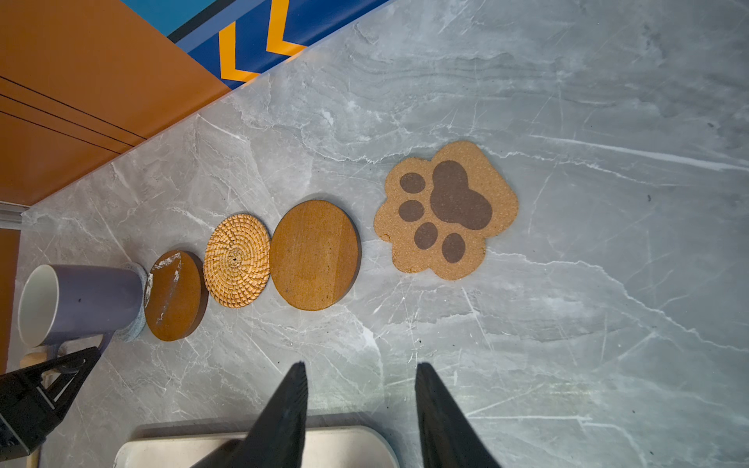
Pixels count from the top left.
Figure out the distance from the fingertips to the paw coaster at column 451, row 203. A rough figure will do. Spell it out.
eighteen centimetres
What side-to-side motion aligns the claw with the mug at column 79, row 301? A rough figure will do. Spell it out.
left by thirty-four centimetres
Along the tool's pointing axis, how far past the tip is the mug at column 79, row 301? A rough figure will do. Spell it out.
seventeen centimetres
